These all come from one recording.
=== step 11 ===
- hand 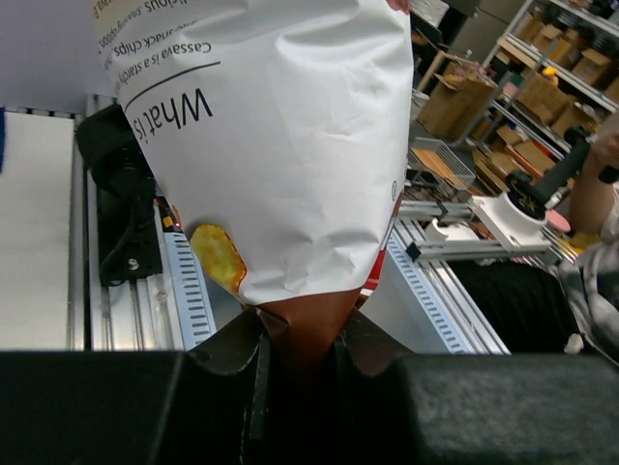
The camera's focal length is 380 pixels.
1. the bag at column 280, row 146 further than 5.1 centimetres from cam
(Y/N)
Y
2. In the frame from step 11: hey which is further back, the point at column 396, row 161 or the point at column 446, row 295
the point at column 446, row 295
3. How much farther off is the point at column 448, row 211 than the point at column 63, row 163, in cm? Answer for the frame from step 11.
28.6 centimetres
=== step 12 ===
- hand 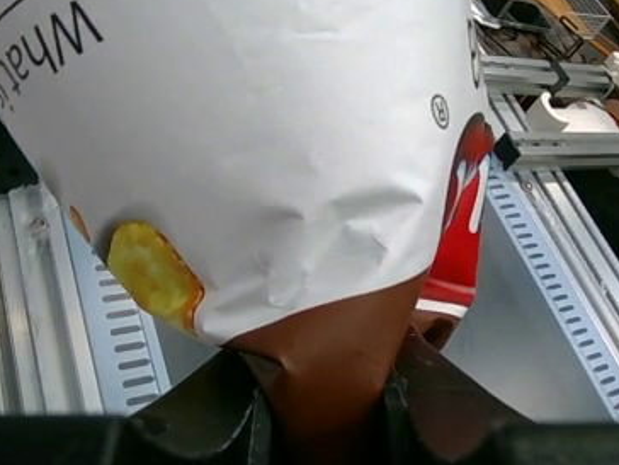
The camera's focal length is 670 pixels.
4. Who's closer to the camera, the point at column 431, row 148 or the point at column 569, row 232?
the point at column 431, row 148
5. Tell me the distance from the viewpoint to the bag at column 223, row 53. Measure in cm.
8.4 centimetres
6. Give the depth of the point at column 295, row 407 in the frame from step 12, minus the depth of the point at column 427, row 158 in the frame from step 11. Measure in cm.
-197.8 centimetres
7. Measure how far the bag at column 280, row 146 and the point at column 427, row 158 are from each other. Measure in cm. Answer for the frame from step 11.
212.4 centimetres
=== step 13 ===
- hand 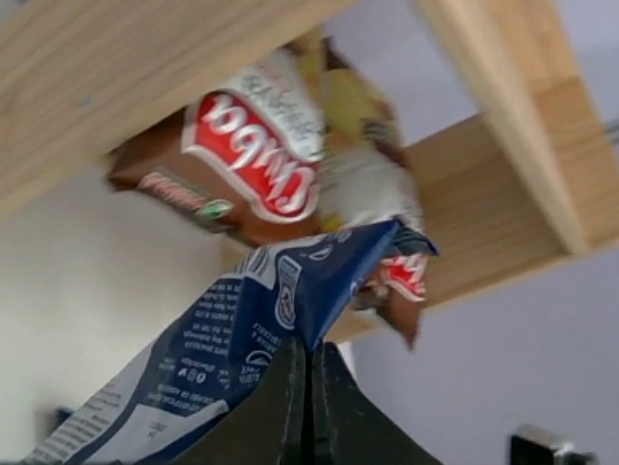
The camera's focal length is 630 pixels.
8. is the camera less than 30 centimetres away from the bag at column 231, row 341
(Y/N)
Y
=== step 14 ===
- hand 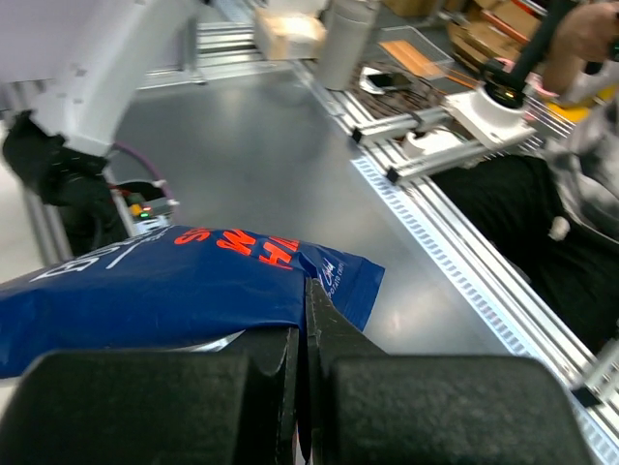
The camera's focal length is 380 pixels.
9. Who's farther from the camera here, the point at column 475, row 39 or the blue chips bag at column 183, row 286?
the point at column 475, row 39
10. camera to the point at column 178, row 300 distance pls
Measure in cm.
10.3 centimetres
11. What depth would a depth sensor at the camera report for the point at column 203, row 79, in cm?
71.8 centimetres
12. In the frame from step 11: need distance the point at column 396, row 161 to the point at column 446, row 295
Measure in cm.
61.3 centimetres
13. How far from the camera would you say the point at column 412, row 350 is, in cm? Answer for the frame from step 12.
10.3 centimetres
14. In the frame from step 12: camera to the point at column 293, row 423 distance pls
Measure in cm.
9.0 centimetres
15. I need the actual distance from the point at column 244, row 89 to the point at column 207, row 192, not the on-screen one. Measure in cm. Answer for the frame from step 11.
2.6 centimetres
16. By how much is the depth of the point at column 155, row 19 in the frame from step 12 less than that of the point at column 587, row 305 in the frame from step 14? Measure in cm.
60.5 centimetres
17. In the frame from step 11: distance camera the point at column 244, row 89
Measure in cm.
8.4 centimetres
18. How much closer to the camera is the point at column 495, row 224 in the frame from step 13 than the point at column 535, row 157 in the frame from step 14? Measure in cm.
25.2 centimetres
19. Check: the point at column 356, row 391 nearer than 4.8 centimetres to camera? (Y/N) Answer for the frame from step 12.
N
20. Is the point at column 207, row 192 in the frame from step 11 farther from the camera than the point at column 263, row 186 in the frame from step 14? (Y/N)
N
